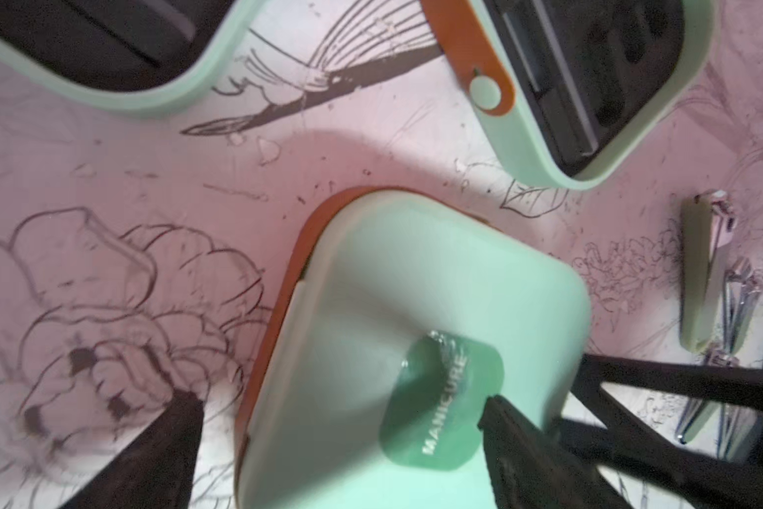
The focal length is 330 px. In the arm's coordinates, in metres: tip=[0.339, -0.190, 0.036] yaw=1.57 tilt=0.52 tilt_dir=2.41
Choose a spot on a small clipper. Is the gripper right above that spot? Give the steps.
Small clipper: at (709, 221)
Going straight down, the gripper lands at: (345, 413)
Gap right in the image ≈ 0.198 m
Gap up in the image ≈ 0.043 m
Image right, in the arm's axes = (cos(yaw), sin(yaw)) = (cos(1.57), sin(1.57)) = (0.001, 1.000)
Image up, in the arm's axes = (-sin(yaw), cos(yaw)) = (-1.000, 0.001)
Move = gap right × image right + gap up × image up = 0.198 × (0.001, 1.000) + 0.043 × (-1.000, 0.001) = (-0.043, 0.198) m
New position = tip + move = (0.339, -0.190) + (-0.043, 0.198) = (0.296, 0.008) m
Distance to move = √((-0.043)² + 0.198²) = 0.203 m
Lined up (within 0.02 m)? 0.203 ≥ 0.02, so no
